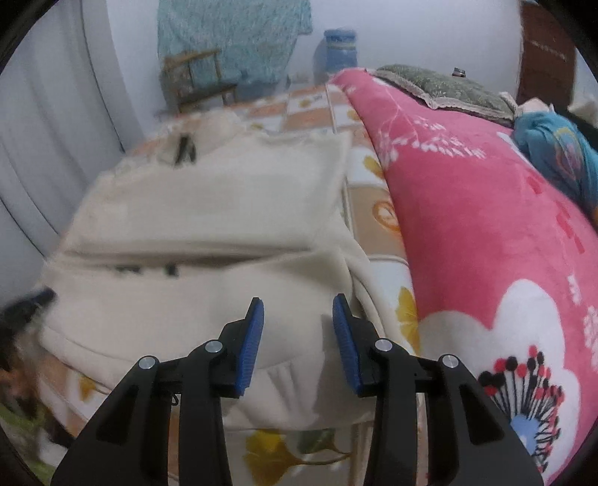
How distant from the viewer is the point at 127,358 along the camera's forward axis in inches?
5.50

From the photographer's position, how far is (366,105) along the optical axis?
383 millimetres

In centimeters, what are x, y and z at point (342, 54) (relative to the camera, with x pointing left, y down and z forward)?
(-34.9, -145.4, 124.9)

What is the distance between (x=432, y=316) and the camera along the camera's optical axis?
0.144 metres

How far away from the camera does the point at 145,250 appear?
196 mm

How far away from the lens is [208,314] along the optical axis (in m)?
0.167

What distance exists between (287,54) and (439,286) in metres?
2.044

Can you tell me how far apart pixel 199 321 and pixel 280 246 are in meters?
0.088

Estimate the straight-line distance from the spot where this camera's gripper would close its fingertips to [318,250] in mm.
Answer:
52

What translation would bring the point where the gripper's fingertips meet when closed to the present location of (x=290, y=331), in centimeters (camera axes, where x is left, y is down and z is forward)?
(0.4, 1.6, 1.0)

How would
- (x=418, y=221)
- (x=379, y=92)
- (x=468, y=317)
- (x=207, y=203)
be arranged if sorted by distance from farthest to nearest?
(x=379, y=92) > (x=207, y=203) > (x=418, y=221) > (x=468, y=317)

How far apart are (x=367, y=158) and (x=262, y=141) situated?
165mm

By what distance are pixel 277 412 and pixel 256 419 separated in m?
0.014

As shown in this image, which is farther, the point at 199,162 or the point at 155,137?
the point at 155,137

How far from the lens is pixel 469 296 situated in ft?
0.415

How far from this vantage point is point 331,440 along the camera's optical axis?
0.099 meters

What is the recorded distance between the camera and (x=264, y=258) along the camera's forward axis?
0.593 feet

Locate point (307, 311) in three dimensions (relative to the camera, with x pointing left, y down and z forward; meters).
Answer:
(-0.007, 0.041, 0.146)

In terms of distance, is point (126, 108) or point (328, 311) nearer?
point (328, 311)

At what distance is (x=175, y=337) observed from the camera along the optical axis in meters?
0.156

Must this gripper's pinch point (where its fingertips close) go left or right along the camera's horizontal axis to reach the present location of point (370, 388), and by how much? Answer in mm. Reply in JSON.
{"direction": "right", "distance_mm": 23}

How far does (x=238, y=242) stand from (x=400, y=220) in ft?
0.504

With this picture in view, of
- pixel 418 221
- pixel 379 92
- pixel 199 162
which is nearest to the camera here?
pixel 418 221

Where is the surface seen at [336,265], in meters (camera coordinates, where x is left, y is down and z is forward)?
(-0.027, 0.012, 0.152)

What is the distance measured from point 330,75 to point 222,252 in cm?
182.5

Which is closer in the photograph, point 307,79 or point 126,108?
point 126,108

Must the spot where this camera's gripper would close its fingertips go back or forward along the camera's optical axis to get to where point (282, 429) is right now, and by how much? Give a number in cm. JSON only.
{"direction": "back", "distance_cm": 2.5}
